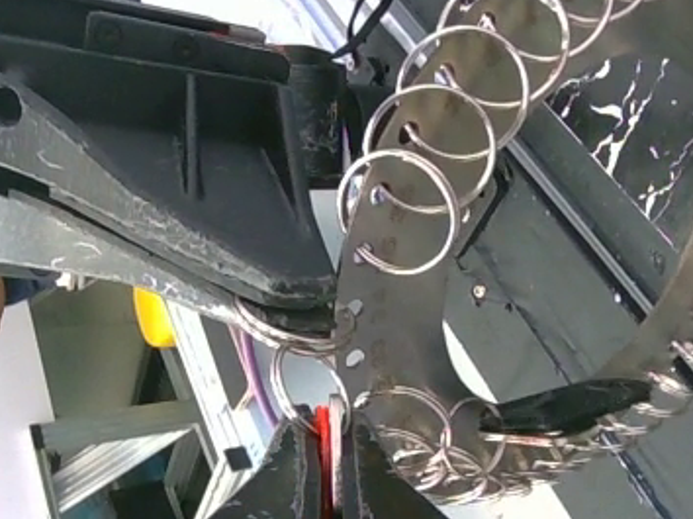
Tell me the distance between the camera and the point at (625,241).
=> Roughly 429 millimetres.
Tell me the distance between the camera and the point at (682,441).
=> Roughly 392 millimetres.
Tell me the distance between the camera and the point at (553,461).
=> Roughly 172 millimetres.
Tell me the distance between the camera and the point at (233,159).
=> Roughly 174 millimetres.
Tell me the distance between the camera and the point at (26,496).
=> Roughly 2253 millimetres.
Tell me the distance between the camera and the point at (549,335).
=> Roughly 464 millimetres.
How far away does the point at (32,418) sit from the point where this was shot?
=> 2446 millimetres from the camera.
Taking depth into account, what's the distance between the point at (26,496) and the point at (553,461)?
=> About 2410 millimetres.
